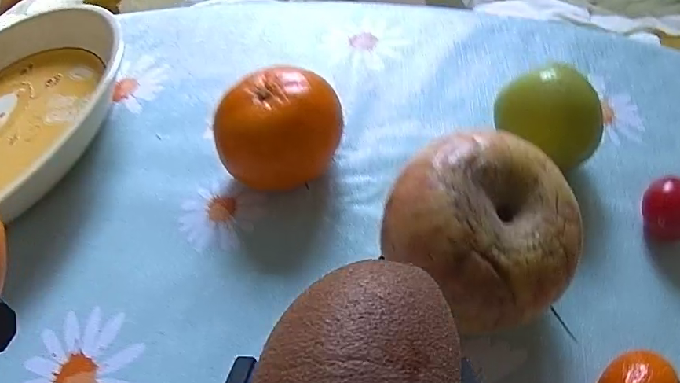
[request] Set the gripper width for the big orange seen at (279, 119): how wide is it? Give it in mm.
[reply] Around 56 millimeters across.
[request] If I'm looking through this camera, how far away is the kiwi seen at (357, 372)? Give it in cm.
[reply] Close to 9 centimeters.
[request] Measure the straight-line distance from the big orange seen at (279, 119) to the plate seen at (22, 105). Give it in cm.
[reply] Approximately 21 centimeters.
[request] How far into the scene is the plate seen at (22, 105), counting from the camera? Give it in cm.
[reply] The depth is 26 centimeters.
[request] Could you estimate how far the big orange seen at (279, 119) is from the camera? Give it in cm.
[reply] It's roughly 19 centimeters from the lens.
